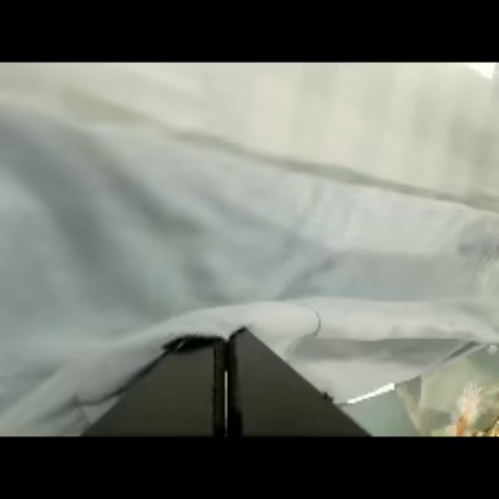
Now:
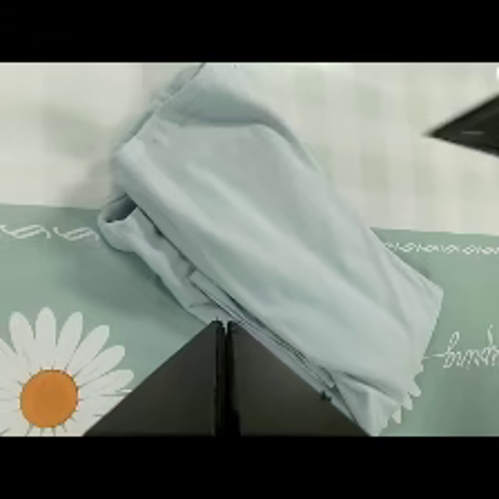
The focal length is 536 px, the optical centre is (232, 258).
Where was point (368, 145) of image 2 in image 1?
[390, 266]
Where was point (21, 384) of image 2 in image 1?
out of view
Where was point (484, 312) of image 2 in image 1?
[428, 419]
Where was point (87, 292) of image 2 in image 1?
out of view
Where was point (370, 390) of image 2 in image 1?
out of view
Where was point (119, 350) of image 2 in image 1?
out of view
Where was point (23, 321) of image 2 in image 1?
out of view
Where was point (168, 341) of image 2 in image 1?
out of view
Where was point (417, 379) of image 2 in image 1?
out of view
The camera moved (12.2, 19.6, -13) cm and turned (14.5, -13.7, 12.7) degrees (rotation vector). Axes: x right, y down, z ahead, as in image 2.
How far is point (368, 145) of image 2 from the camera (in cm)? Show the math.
In image 1: (390, 266)
Lens distortion: small
Without the rotation = (390, 266) rotated by (-14.5, 13.7, -12.7) degrees = (564, 357)
Shift in y = 357 − 145 = 212 px
Pixels from centre = 357 − 258 = 99 px
Depth = (focal length × move down − pixels from centre × move ahead) / shift = (536 × 19.6 − 99 × (-13)) / 212 = (10505.6 − (-1287)) / 212 = 11792.6 / 212 = 55.6 cm
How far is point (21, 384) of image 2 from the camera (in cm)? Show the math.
In image 1: out of view, so can't triangulate
Estimated depth ≈ 34.9 cm
